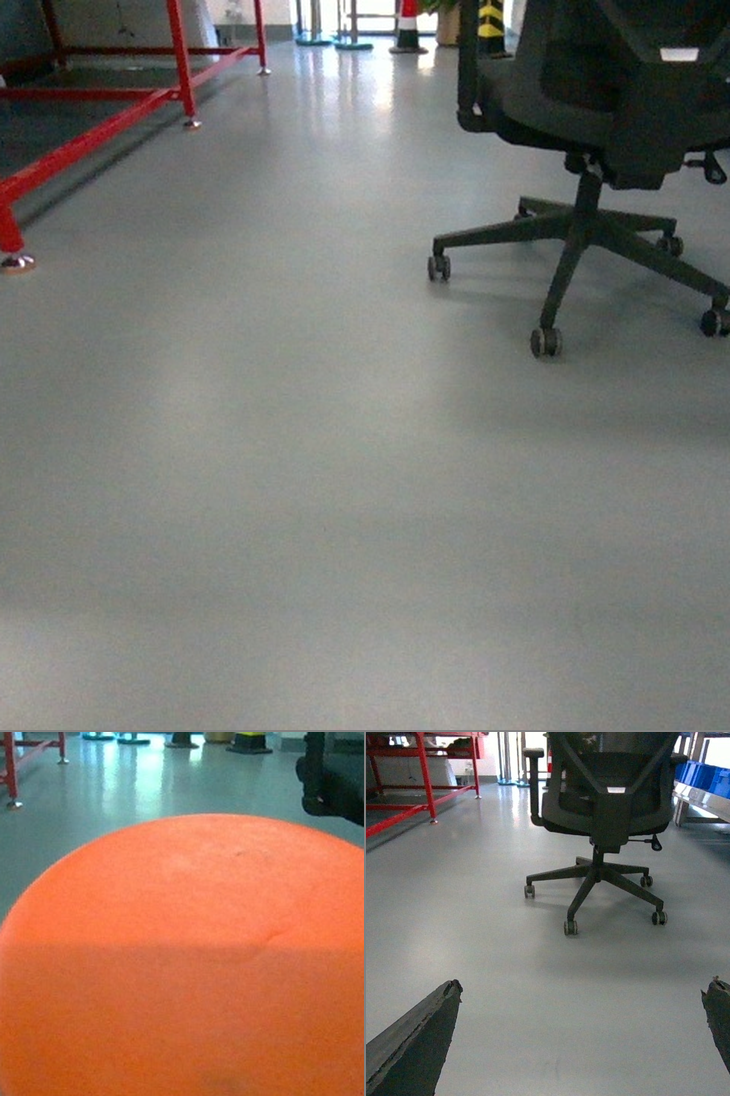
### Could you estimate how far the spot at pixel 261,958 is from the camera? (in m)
approximately 0.071 meters

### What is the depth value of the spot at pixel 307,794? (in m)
approximately 1.356 meters

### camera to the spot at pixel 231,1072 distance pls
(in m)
approximately 0.061 meters

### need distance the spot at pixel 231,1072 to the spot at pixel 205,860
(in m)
approximately 0.029 meters

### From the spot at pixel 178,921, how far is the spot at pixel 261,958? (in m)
approximately 0.012 meters

